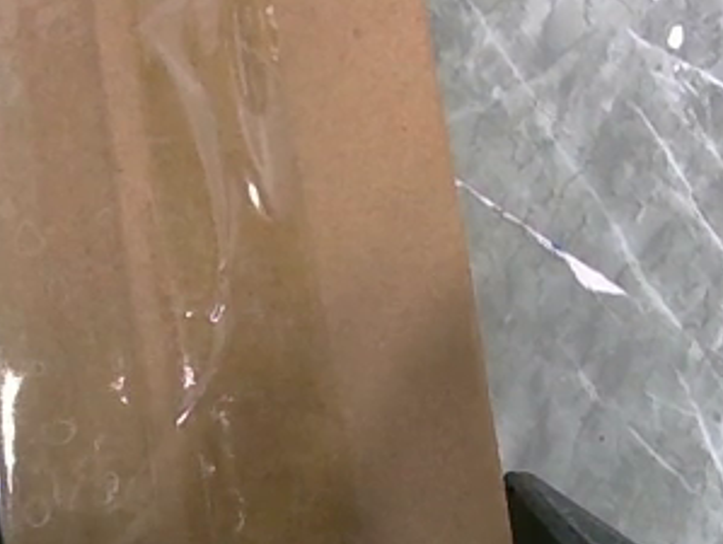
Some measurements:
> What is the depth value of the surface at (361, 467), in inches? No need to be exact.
Its depth is about 4 in.
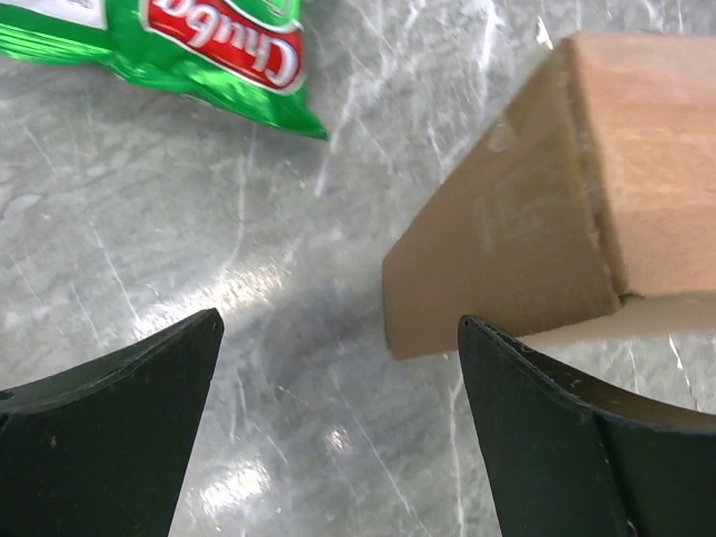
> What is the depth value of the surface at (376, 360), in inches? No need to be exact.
Its depth is about 10 in.
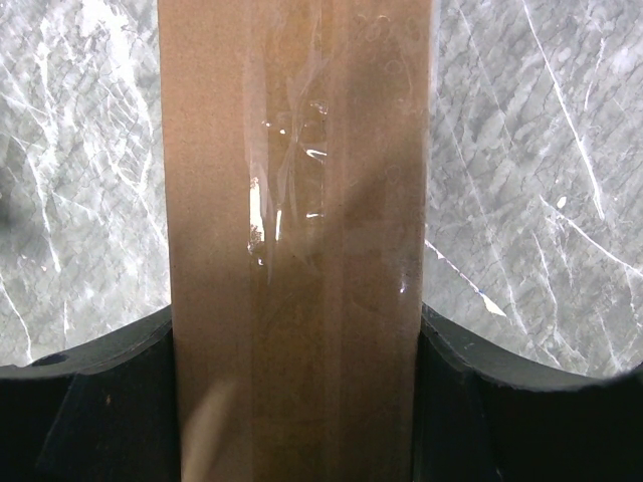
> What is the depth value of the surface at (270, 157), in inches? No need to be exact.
Its depth is about 4 in.
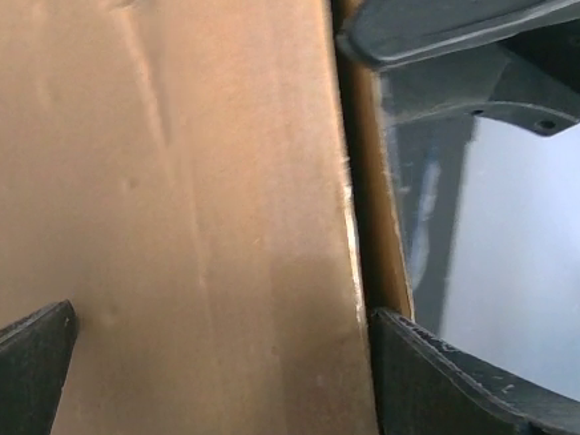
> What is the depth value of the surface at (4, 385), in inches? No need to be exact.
Its depth is about 4 in.
